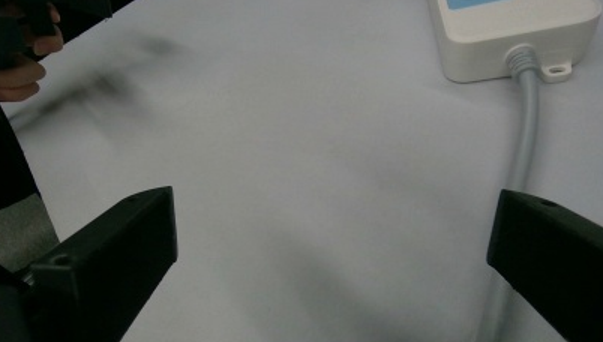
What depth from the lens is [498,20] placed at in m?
0.175

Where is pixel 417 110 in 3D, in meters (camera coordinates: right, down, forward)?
(0.068, -0.036, 0.192)

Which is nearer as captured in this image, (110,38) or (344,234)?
(344,234)

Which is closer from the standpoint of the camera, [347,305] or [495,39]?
[347,305]

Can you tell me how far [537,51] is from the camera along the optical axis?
17.1 centimetres

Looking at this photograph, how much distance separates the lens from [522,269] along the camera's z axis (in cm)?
8.2

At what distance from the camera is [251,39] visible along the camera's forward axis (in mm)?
309

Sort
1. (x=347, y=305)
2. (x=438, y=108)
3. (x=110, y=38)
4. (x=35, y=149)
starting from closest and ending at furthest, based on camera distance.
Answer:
(x=347, y=305), (x=438, y=108), (x=35, y=149), (x=110, y=38)

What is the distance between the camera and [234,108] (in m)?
0.250

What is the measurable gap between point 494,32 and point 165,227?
183mm

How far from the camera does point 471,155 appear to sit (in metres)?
0.163

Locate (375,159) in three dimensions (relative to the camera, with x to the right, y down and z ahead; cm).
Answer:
(4.1, -0.6, 18.0)

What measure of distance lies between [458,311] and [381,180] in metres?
0.070

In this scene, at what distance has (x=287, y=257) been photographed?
0.530 feet

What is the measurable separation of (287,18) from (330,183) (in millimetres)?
203

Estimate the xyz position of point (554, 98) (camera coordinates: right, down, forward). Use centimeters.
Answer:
(13.0, -3.8, 16.8)

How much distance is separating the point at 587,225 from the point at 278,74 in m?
0.223

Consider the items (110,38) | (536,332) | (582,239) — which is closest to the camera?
(582,239)

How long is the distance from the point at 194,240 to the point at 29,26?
0.877 ft

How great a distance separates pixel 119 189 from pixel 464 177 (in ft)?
0.739

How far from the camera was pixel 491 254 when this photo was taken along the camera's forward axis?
9.4cm

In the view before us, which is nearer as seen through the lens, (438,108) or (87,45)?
(438,108)

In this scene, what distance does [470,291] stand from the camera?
0.128 metres
